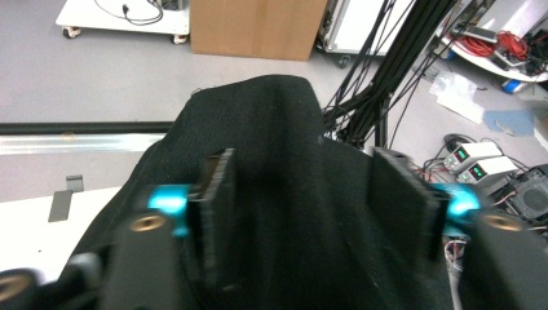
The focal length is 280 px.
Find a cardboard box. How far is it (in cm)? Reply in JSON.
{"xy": [250, 29], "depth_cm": 160.3}
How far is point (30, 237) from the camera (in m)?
0.331
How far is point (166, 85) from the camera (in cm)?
145.7
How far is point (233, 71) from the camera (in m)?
1.631
